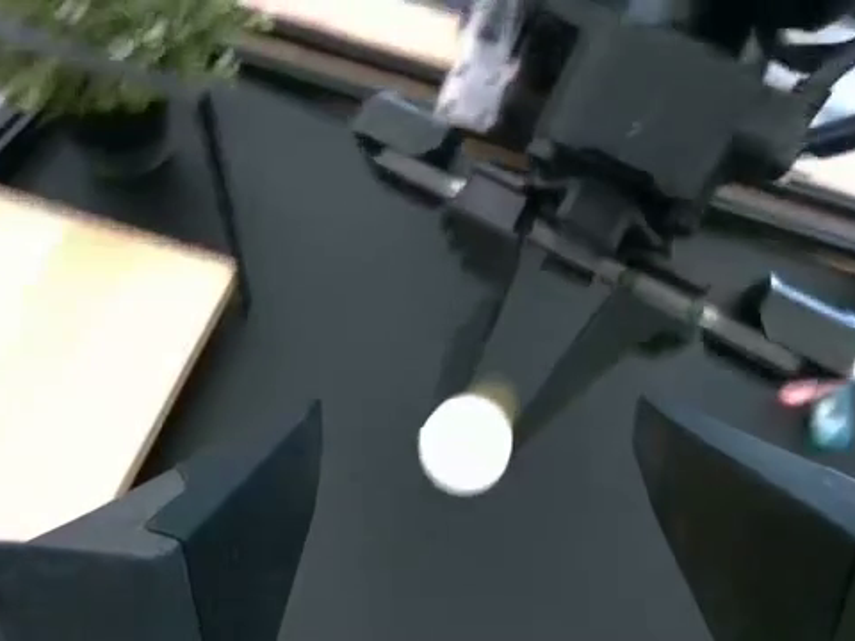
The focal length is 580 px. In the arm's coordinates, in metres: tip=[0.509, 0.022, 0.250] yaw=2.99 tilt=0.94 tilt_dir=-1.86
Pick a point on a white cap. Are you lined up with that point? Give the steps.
White cap: pixel (467, 430)
Spot straight below the gripper: (362, 606)
Gap right in the image ≈ 0.013 m
Gap up in the image ≈ 0.024 m
Image right, in the arm's axes = (cos(yaw), sin(yaw)) = (cos(2.99), sin(2.99)) = (-0.989, 0.151)
Image up, in the arm's axes = (-sin(yaw), cos(yaw)) = (-0.151, -0.989)
Move = gap right × image right + gap up × image up = 0.013 × (-0.989, 0.151) + 0.024 × (-0.151, -0.989) = (-0.016, -0.022) m
Goal = tip + move = (0.509, 0.022) + (-0.016, -0.022) = (0.493, 0.000) m
Distance to move = √((-0.016)² + (-0.022)²) = 0.027 m
Lined up (within 0.02 m)? 0.027 ≥ 0.02, so no
